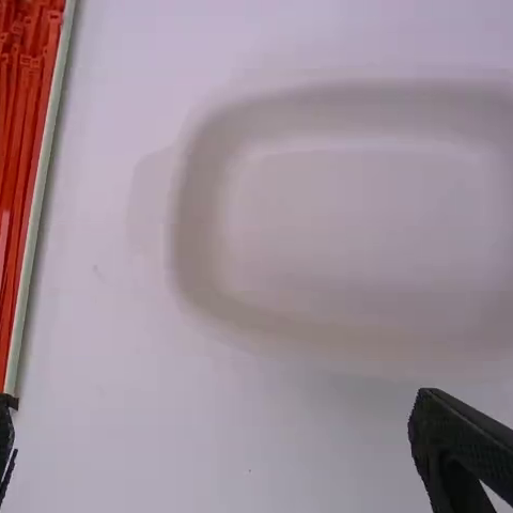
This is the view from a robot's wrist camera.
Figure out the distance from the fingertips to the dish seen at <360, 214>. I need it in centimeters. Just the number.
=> 17.2
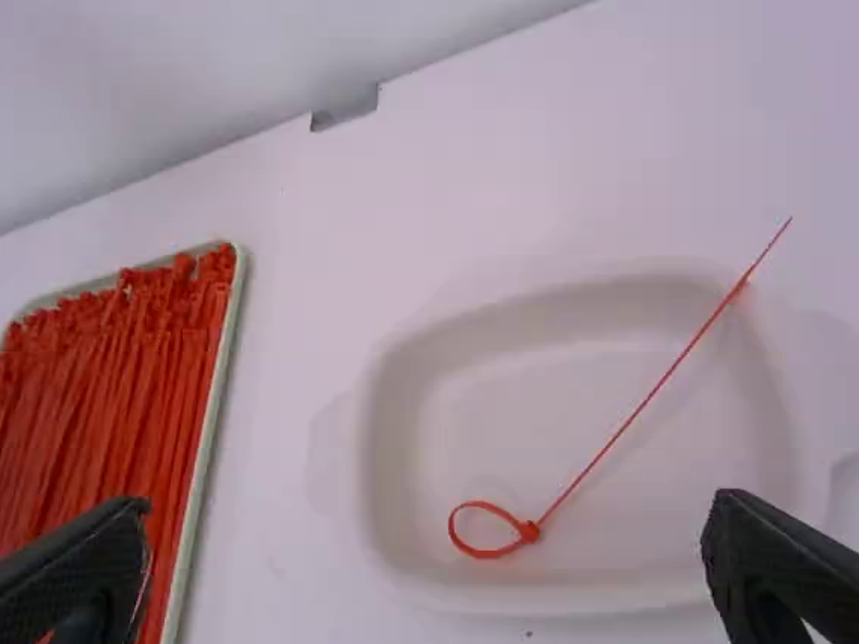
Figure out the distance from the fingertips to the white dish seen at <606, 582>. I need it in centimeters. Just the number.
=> 16.5
